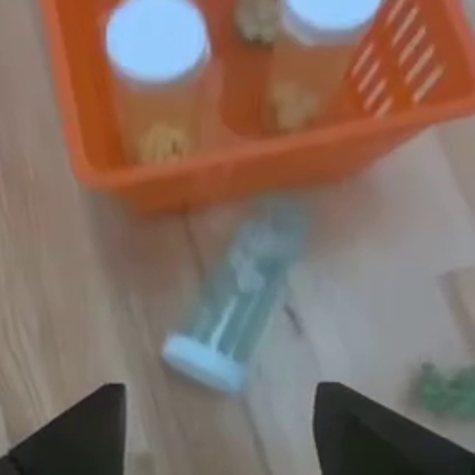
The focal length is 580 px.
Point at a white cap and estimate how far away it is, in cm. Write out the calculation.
Position in the image: (158, 49)
Edges: (106, 36), (208, 36)
Span in pixels = 208 − 106 = 102 px
Physical span ≈ 2.7 cm
Distance = focal length × physical span / span in pixels = 580 × 2.7 / 102 = 15.4 cm
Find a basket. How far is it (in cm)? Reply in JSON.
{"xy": [416, 77], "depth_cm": 17.5}
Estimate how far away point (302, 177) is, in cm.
19.2
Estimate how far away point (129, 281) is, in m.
0.202
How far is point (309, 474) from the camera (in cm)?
18.5
